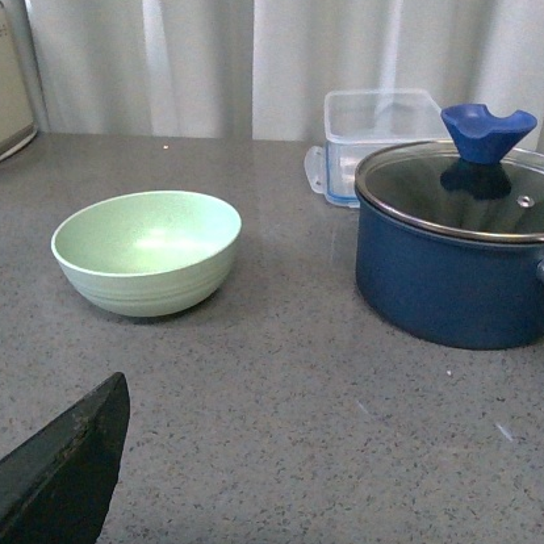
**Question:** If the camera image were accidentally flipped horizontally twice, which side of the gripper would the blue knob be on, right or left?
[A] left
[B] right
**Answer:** [B]

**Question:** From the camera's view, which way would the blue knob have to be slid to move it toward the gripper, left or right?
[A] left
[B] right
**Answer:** [A]

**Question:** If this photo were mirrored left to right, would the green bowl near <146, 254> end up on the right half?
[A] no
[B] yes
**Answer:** [B]

